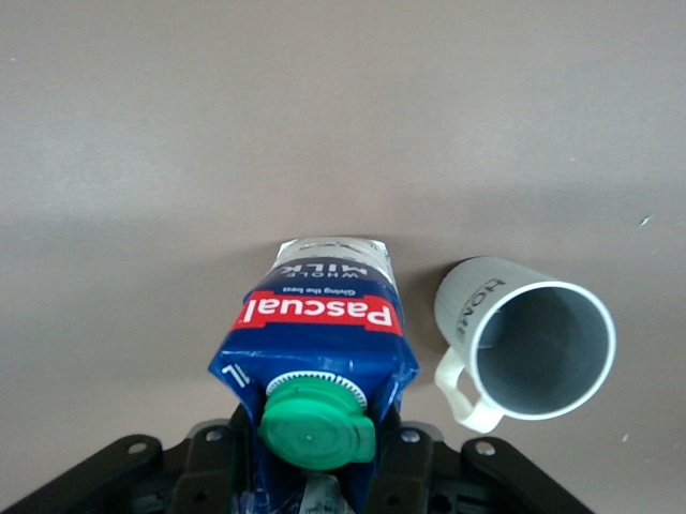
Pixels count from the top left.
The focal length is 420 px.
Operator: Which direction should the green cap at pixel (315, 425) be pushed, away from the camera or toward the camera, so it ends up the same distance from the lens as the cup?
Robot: away from the camera
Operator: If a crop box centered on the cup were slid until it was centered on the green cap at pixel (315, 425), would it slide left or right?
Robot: left
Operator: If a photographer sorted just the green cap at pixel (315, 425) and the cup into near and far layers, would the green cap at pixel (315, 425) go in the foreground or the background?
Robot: the foreground
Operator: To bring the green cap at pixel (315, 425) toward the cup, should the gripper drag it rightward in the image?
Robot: yes
